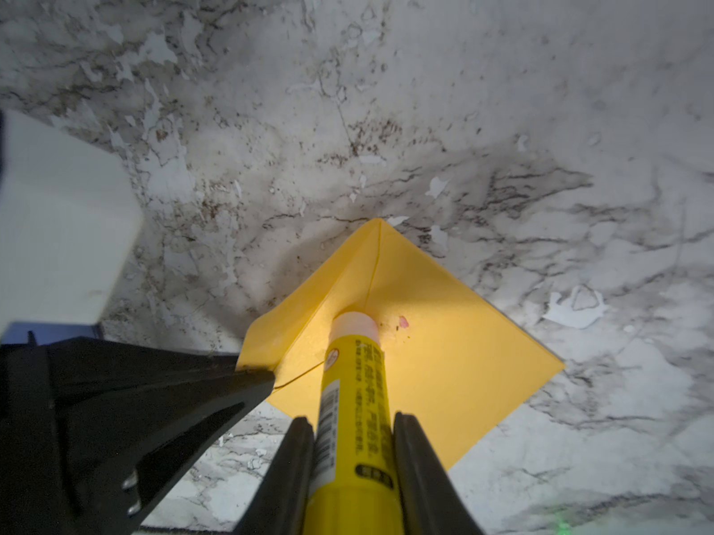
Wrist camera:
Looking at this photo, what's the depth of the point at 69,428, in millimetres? Approximately 77 millimetres.
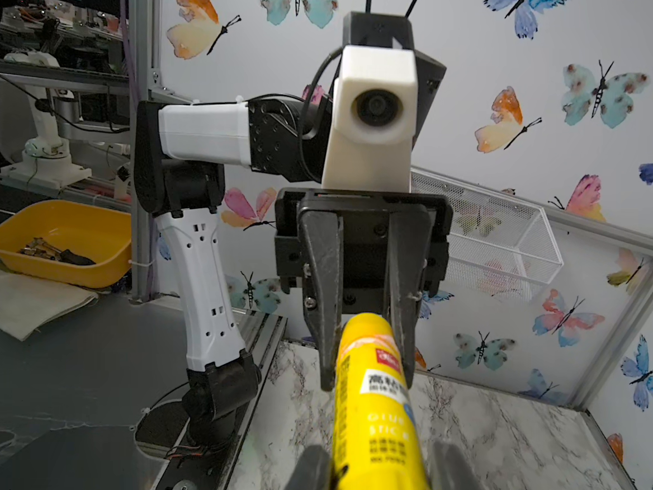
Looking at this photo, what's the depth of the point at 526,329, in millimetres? Approximately 813 millimetres.
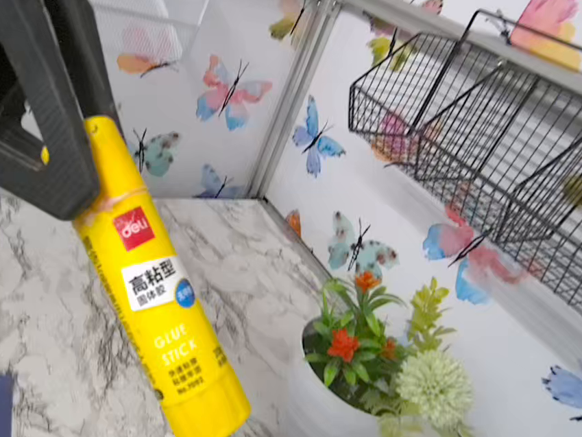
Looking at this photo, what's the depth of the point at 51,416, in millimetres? Approximately 425 millimetres.
